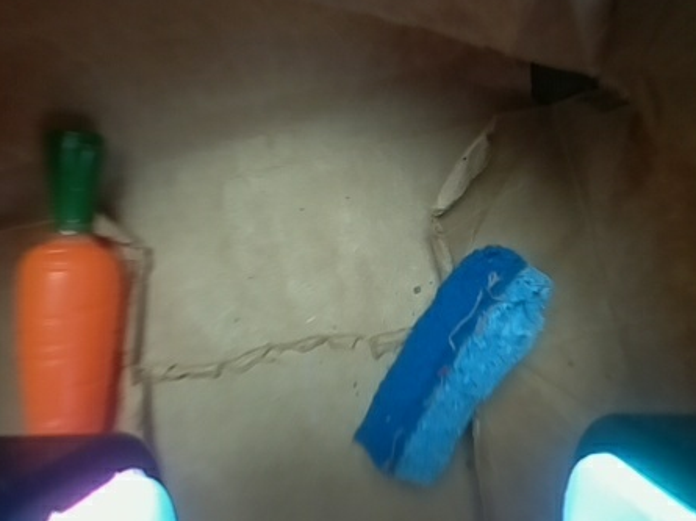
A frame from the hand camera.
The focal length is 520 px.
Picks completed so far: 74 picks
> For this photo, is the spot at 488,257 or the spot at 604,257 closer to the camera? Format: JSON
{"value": "spot at 488,257"}
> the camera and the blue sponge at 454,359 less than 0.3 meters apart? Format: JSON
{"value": true}
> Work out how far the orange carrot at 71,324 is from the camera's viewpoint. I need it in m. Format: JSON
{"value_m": 0.145}
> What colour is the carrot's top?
The carrot's top is dark green.
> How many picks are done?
74 picks have been completed so far.
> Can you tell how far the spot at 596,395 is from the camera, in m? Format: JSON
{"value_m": 0.161}
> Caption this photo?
A toy carrot and a two-tone blue sponge-like block lie on creased brown paper.
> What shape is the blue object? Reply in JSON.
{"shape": "oblong block"}
